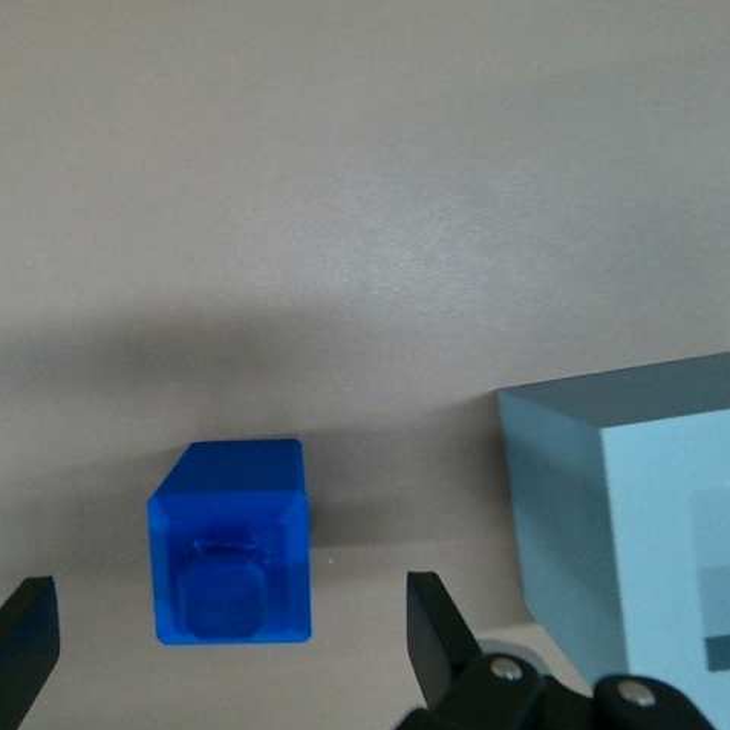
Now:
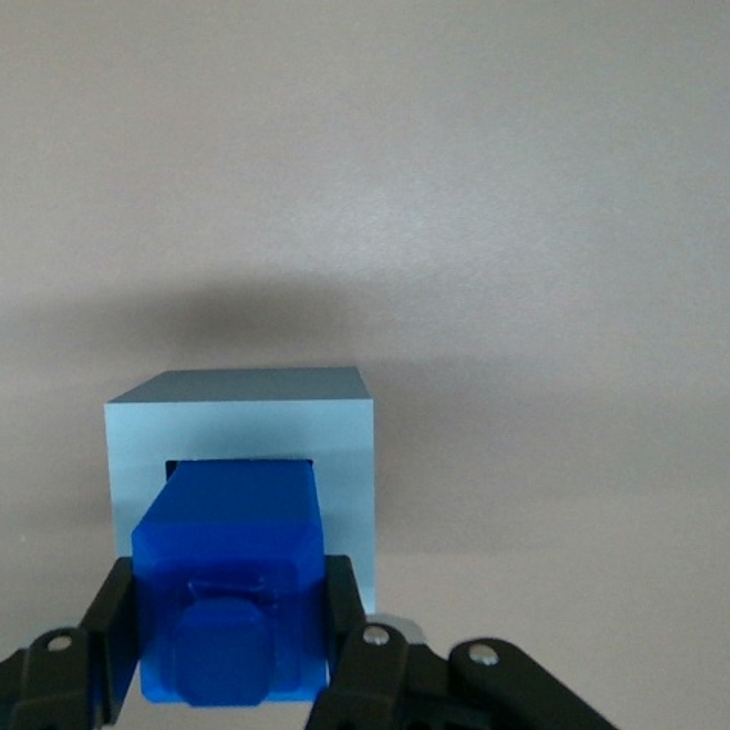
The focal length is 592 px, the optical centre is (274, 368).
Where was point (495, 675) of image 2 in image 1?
on the gripper
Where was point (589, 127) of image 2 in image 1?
out of view
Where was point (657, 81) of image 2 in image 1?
out of view
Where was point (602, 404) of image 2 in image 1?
out of view
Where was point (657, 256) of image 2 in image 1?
out of view
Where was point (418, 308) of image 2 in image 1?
out of view
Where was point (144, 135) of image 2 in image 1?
[496, 63]
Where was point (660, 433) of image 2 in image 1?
out of view
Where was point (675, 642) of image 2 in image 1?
out of view
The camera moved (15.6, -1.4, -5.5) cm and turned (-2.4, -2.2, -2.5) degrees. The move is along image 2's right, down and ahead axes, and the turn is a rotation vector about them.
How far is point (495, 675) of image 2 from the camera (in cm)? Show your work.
In image 1: it moves with the camera, so can't triangulate
Estimated depth ≈ 9.3 cm
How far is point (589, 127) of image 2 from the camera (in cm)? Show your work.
In image 1: out of view, so can't triangulate
Estimated depth ≈ 25.4 cm
